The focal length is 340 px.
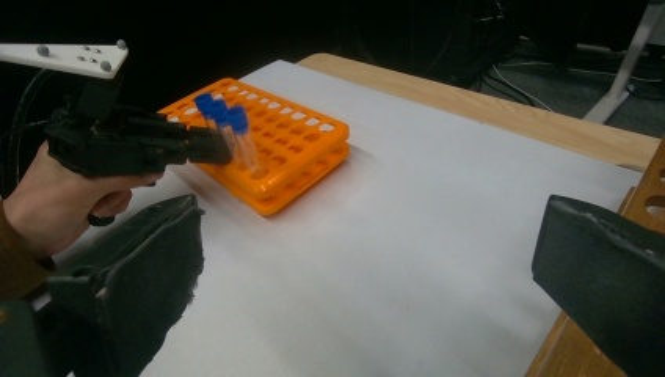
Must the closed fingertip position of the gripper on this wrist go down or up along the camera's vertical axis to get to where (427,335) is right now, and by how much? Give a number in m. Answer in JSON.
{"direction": "down", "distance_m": 0.092}

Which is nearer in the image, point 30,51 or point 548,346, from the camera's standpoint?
point 548,346

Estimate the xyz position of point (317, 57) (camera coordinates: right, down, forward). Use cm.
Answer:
(-2.7, -25.9, 67.0)

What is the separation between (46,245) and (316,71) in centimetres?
47.7

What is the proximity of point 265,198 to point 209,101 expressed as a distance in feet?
0.324

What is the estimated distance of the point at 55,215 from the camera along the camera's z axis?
277 millimetres

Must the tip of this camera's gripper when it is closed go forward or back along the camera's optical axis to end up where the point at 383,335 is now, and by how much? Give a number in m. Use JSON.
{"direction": "forward", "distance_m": 0.125}

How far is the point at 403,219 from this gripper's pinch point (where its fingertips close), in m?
0.208

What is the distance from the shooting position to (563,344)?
0.139 metres

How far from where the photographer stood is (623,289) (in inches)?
2.47

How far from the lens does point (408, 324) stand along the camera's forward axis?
0.241 metres

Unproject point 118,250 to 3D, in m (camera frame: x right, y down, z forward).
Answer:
(-0.040, 0.011, 0.063)

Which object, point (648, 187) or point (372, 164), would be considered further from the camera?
point (372, 164)

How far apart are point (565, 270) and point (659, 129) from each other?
65.19 inches

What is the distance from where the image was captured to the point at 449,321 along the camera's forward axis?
0.238 metres

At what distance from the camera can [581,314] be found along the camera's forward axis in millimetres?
71

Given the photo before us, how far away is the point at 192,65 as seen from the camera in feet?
3.542

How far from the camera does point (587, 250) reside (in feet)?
0.228

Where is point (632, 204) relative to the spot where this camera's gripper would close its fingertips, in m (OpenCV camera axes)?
(0.156, 0.001, 0.072)

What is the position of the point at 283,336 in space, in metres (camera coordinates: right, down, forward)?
(-0.035, 0.108, 0.248)

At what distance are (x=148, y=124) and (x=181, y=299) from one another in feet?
0.906

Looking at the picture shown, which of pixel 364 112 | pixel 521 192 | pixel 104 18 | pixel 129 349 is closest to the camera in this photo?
pixel 129 349

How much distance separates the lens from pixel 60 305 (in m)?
0.056

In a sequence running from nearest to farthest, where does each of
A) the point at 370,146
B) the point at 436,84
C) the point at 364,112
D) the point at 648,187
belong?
the point at 648,187
the point at 370,146
the point at 364,112
the point at 436,84

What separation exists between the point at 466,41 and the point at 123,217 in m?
1.573

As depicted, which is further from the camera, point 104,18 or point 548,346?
point 104,18

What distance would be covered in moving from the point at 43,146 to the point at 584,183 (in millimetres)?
477
